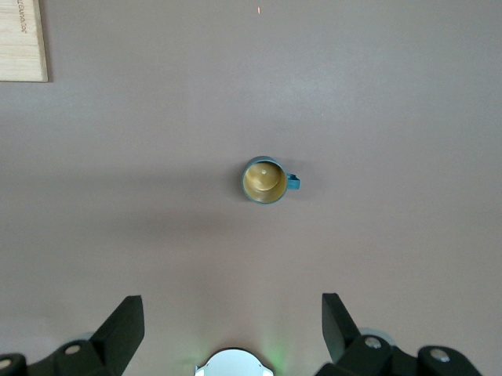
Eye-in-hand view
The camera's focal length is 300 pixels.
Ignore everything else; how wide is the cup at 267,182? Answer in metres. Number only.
0.098
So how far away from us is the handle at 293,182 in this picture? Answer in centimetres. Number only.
58.3
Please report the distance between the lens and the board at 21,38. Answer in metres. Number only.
0.578
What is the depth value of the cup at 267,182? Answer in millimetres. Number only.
628
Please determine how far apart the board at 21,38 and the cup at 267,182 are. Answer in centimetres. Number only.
55.0
